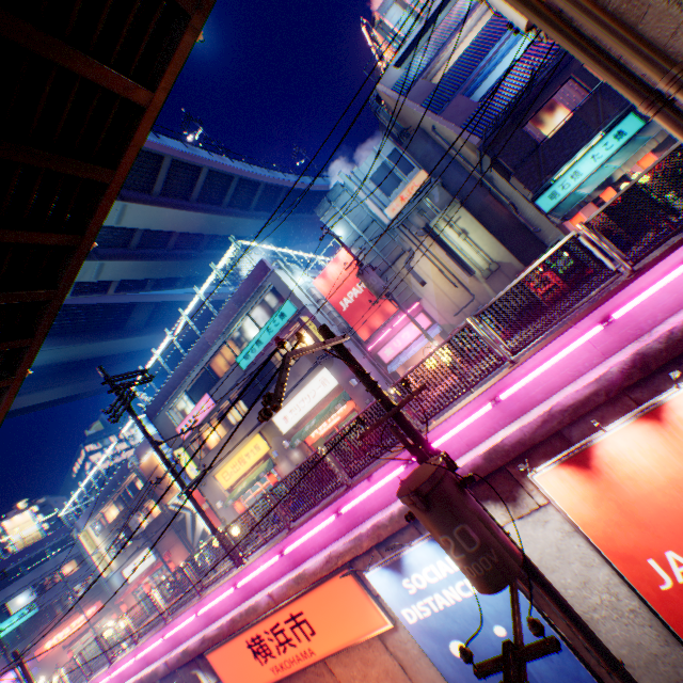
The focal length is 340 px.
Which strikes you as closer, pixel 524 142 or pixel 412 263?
pixel 524 142

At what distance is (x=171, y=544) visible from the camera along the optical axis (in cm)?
3244

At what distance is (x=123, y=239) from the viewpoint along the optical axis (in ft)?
91.0

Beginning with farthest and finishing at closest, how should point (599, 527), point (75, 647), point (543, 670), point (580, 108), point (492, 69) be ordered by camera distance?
1. point (75, 647)
2. point (492, 69)
3. point (580, 108)
4. point (543, 670)
5. point (599, 527)

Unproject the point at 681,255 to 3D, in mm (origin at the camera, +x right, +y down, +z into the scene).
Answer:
(5447, -1377, 5473)

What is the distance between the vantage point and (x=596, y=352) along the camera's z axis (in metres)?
6.09

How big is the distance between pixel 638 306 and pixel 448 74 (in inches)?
685

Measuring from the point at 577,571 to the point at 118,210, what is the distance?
29.5 m

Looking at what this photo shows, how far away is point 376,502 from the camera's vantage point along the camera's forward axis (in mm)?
8188

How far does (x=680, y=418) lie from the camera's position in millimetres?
4969

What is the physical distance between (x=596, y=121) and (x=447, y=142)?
268 inches

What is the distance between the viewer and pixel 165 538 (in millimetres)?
32625

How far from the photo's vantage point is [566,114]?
1475 cm

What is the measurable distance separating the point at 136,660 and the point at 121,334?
3227cm

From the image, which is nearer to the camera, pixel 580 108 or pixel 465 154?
pixel 580 108

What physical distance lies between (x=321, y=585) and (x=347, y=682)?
2825 millimetres

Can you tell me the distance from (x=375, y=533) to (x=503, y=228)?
18049 millimetres

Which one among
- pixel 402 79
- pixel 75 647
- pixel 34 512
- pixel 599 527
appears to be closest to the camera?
pixel 599 527

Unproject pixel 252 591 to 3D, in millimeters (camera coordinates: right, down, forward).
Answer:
(-2660, 7471, 10195)

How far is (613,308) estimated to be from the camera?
591 centimetres

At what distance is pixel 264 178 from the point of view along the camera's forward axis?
3412 centimetres

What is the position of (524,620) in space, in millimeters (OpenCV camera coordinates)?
(3337, 5088, 6227)

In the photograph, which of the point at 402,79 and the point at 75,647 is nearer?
the point at 402,79
